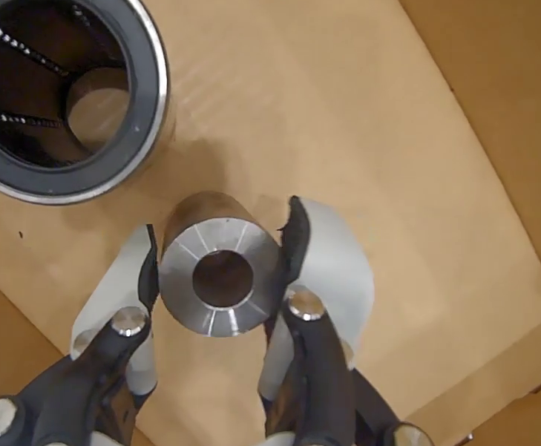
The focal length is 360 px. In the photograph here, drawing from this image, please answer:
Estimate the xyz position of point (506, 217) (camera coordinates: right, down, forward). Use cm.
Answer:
(10.0, -0.2, 16.6)

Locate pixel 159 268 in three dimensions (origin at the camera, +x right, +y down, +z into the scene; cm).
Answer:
(-3.1, 1.3, 9.5)

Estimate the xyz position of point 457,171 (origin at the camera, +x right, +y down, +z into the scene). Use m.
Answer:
(0.075, -0.021, 0.157)

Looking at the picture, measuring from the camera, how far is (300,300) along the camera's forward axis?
87 mm

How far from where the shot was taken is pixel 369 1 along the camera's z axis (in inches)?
5.25

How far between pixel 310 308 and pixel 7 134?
82mm

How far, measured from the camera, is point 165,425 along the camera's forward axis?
16.1cm

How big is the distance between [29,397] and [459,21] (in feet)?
0.524

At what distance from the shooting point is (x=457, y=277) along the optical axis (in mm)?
171

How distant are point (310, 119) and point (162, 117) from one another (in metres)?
0.082

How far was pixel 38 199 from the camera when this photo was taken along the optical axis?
0.215 feet

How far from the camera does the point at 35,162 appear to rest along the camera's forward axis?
68mm

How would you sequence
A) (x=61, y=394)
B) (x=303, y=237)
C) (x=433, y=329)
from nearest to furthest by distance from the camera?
1. (x=61, y=394)
2. (x=303, y=237)
3. (x=433, y=329)

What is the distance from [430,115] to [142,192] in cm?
11.7

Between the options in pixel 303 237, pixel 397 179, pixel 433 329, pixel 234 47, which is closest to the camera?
pixel 303 237

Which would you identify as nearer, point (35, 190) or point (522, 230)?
point (35, 190)

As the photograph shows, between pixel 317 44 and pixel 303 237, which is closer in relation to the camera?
pixel 303 237

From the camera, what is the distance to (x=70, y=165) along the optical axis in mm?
67

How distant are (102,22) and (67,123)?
72 millimetres

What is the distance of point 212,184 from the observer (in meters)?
0.139

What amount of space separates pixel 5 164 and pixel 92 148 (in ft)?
0.223

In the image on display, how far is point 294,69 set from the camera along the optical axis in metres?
0.135

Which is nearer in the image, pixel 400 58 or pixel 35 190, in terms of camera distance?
pixel 35 190
